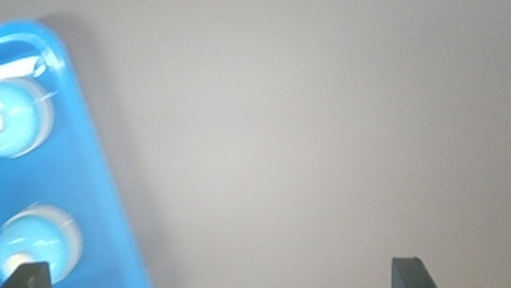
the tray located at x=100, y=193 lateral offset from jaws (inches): 4 left
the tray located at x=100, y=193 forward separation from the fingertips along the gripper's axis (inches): 11
